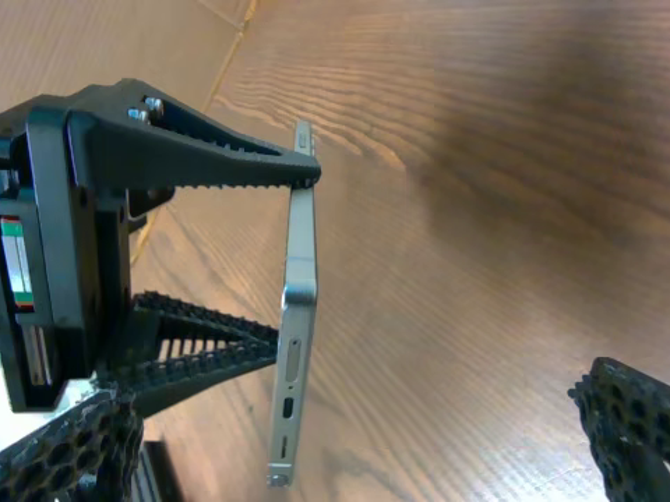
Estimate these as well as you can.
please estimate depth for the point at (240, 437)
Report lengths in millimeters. 410 millimeters from the camera.
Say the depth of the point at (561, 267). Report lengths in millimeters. About 242 millimeters from the camera.
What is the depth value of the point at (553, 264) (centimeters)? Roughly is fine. Approximately 25 centimeters.
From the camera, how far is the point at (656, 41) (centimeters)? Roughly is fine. 24 centimeters.
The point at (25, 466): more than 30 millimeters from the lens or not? yes
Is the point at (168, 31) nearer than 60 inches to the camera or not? yes
